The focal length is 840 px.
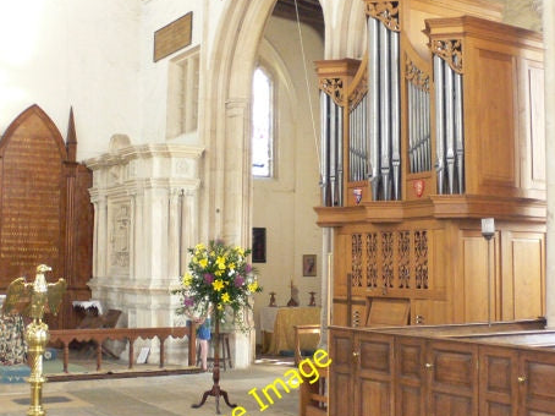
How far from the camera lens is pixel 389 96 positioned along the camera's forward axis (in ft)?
24.3

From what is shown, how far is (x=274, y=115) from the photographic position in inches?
609

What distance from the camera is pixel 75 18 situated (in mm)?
12848

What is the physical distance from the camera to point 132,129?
13195mm

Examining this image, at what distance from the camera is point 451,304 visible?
672 cm

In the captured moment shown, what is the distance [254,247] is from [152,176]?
444 centimetres

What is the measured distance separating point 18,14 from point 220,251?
22.5 ft

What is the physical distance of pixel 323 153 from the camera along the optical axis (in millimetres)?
8286

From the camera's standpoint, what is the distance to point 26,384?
28.4ft

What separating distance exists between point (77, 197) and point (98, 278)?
133 cm

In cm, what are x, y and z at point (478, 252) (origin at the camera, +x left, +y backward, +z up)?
(-163, -682, -36)

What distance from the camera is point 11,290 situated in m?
5.22

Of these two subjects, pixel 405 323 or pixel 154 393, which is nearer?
pixel 405 323

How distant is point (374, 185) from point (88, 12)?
24.1 feet

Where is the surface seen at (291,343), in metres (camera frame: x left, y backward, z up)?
(-0.22, -13.19, -2.12)

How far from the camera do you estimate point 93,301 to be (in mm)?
11929

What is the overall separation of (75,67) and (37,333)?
8362 millimetres

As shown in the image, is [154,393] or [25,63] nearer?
[154,393]

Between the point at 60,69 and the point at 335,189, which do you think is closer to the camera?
the point at 335,189

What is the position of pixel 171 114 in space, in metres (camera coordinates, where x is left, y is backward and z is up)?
(1.60, -12.59, 1.42)

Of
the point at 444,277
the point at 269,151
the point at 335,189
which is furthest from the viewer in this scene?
the point at 269,151

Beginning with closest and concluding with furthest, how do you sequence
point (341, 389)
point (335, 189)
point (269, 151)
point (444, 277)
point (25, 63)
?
point (341, 389) < point (444, 277) < point (335, 189) < point (25, 63) < point (269, 151)

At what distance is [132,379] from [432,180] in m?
4.27
